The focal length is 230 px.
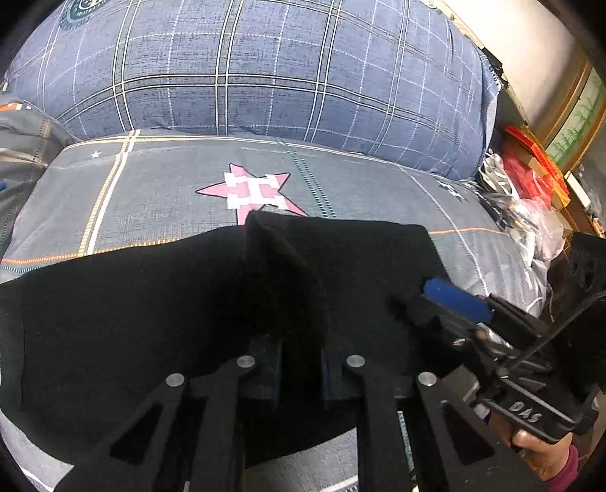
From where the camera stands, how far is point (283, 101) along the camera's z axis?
30.7 cm

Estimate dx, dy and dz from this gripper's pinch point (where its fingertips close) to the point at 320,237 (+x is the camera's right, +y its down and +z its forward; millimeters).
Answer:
(15, -48, 35)

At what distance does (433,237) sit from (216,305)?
0.923 feet

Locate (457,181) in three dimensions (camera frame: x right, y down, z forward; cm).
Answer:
(50.0, -23.4, 59.2)

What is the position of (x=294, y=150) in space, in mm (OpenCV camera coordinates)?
(-10, -152, 312)

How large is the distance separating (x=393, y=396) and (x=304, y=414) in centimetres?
7.3

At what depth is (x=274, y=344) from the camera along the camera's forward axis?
93mm

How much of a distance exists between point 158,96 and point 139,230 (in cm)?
22.5

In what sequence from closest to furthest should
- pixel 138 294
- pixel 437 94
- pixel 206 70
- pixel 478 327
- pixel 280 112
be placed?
pixel 478 327, pixel 138 294, pixel 206 70, pixel 280 112, pixel 437 94

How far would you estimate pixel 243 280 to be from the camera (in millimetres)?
145

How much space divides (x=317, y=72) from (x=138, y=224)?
33.7 centimetres

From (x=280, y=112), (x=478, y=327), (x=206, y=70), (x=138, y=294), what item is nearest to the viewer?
(x=478, y=327)

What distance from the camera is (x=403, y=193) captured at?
0.333m

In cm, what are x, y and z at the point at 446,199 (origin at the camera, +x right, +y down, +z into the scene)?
(29.3, -11.3, 39.3)

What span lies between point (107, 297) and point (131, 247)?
0.142 feet

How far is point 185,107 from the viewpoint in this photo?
259 millimetres

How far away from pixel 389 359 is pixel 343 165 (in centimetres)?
27.8

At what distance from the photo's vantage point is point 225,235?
0.527ft

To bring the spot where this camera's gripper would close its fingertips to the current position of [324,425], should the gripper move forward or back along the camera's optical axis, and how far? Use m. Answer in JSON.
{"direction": "back", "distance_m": 0.020}

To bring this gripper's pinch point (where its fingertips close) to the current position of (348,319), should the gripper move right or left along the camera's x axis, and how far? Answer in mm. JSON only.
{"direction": "right", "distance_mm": 31}

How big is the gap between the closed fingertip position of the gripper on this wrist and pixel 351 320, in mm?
36

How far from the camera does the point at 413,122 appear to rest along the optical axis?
1.310 feet

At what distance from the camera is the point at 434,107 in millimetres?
388

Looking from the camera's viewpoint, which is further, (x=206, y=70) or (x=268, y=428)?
(x=206, y=70)

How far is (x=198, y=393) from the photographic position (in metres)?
0.064

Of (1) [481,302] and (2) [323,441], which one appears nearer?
(2) [323,441]

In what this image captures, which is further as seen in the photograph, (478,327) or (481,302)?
(481,302)
